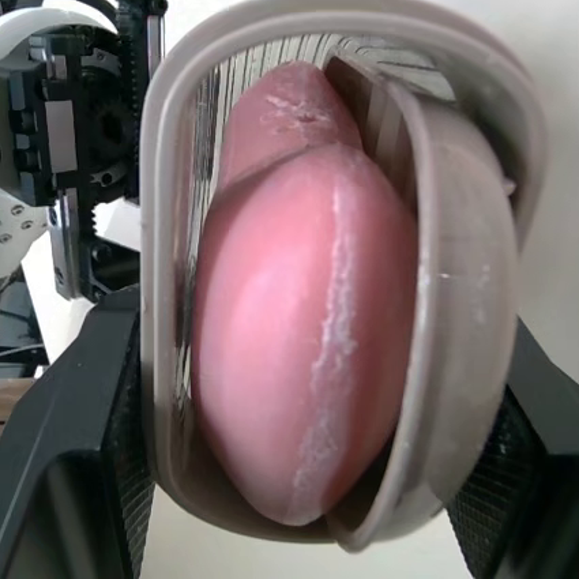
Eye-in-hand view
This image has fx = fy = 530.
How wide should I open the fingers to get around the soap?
2.5 cm.

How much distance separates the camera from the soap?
5.4 cm.

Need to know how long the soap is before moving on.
5.7 cm.

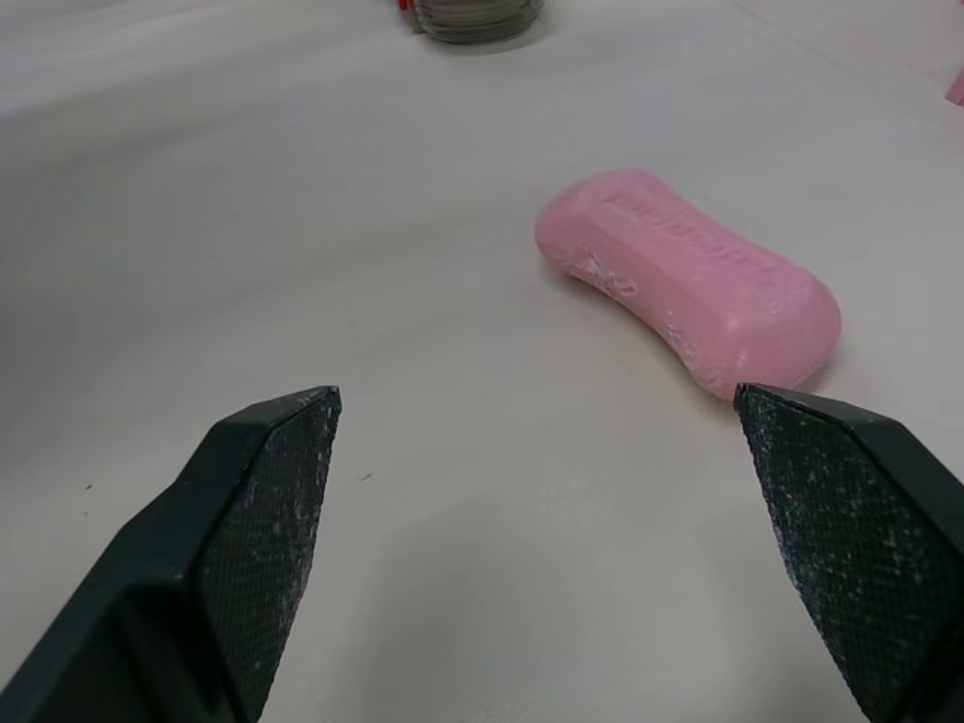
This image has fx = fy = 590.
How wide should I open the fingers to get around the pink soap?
3.5 cm.

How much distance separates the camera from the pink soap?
15.2 cm.

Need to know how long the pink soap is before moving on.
8.5 cm.

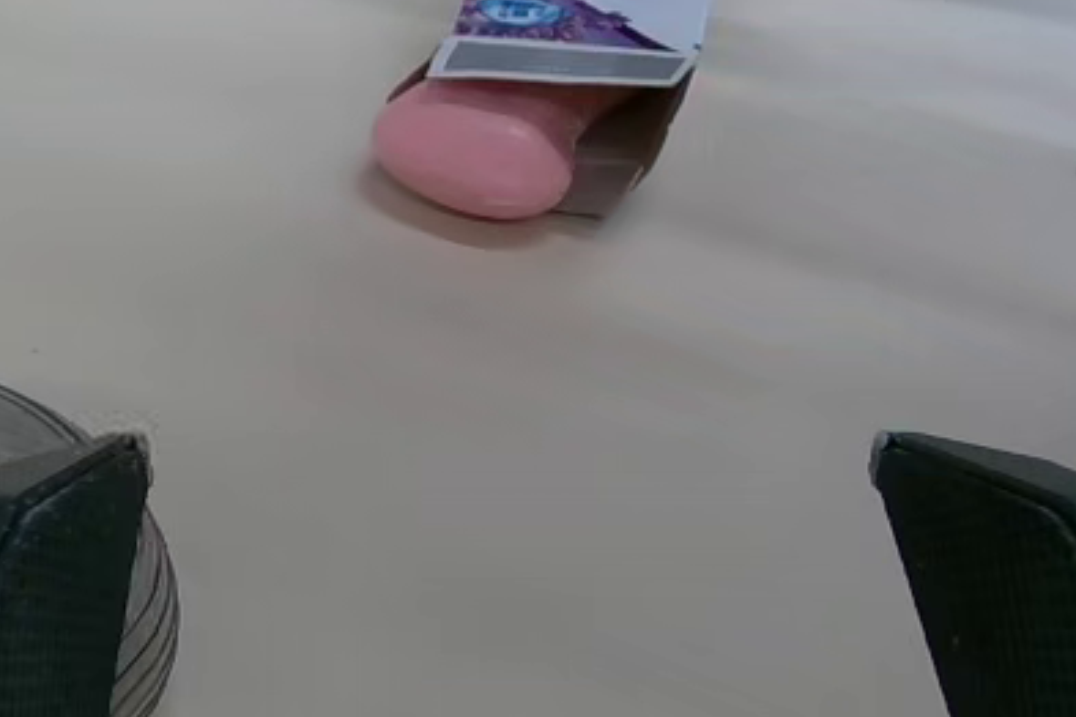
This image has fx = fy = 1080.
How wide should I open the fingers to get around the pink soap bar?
3.1 cm.

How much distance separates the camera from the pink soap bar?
24.1 cm.

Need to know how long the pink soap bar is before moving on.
4.7 cm.

